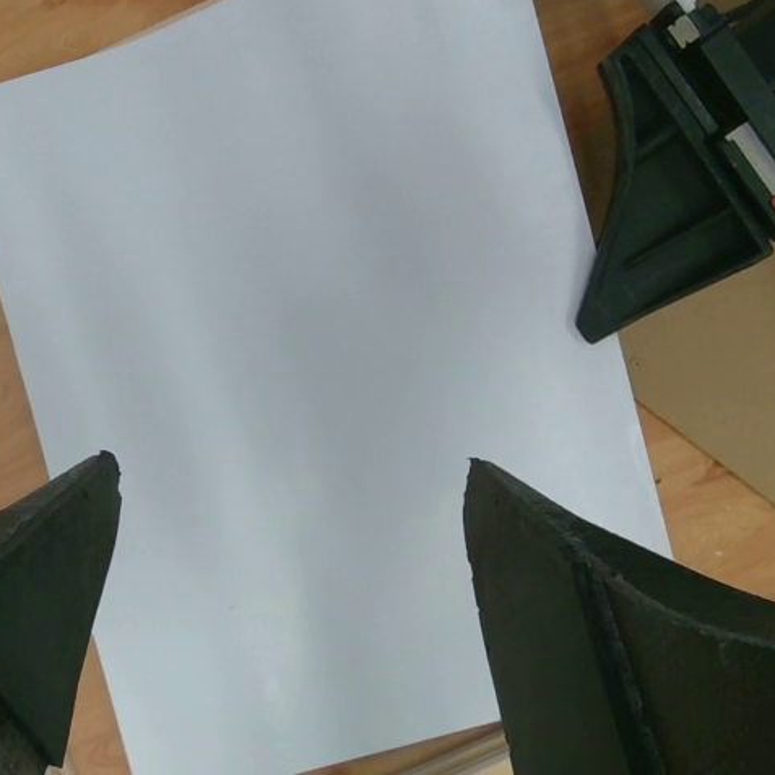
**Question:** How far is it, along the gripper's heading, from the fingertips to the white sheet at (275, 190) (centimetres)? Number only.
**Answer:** 21.6

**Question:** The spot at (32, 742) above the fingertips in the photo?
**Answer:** no

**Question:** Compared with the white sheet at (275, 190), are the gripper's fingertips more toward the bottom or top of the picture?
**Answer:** bottom

